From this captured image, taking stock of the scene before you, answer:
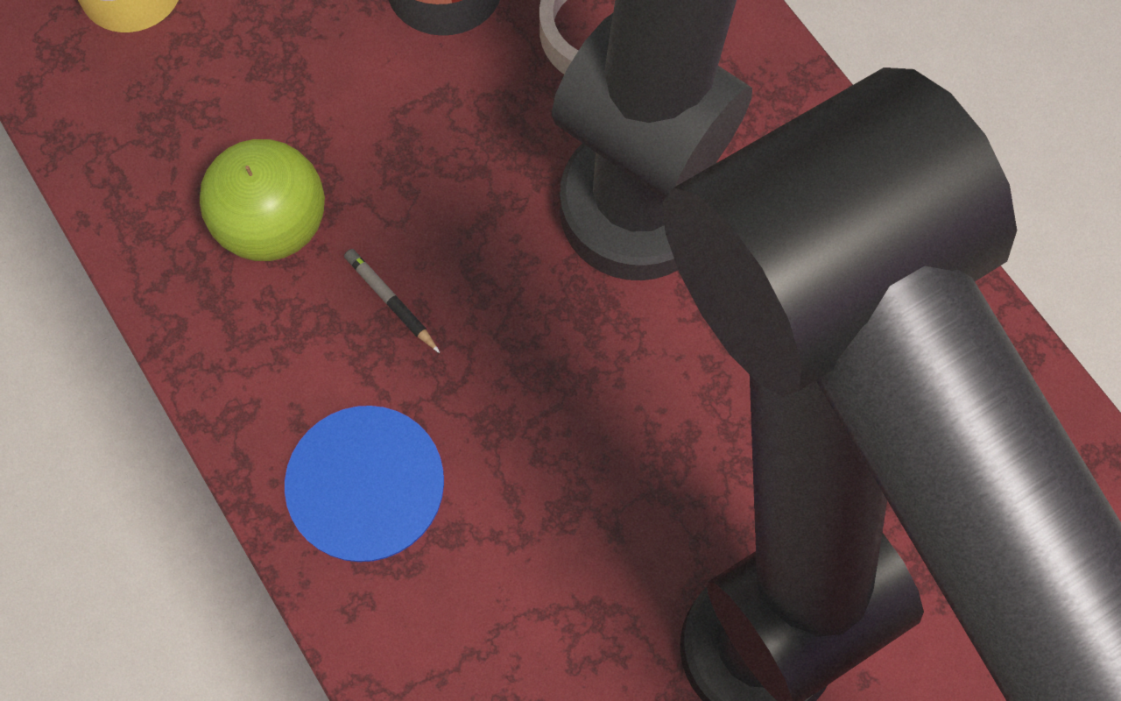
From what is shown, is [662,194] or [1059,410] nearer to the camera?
[662,194]

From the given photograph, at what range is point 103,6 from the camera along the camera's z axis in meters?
0.932

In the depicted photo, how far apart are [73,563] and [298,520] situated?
0.752 m

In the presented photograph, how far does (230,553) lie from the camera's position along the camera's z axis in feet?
4.849

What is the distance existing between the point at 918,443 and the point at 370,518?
0.530 meters

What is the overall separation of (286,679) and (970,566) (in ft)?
3.881

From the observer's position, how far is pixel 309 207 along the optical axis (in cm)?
85.7

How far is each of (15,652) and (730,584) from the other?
109.4 cm

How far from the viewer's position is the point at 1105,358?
5.138ft

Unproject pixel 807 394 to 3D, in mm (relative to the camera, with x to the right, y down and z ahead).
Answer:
(80, 14, 423)

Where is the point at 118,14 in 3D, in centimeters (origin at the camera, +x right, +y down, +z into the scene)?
(-32.0, -24.3, 94.1)

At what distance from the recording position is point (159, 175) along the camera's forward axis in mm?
924

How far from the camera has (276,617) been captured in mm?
1455

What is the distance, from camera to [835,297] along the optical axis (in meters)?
0.357

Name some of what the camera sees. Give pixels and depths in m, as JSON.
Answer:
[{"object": "pen", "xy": [389, 297], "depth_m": 0.885}]

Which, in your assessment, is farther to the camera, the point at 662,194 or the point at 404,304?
the point at 404,304

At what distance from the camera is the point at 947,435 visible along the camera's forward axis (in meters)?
0.362

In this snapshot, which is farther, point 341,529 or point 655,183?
point 341,529
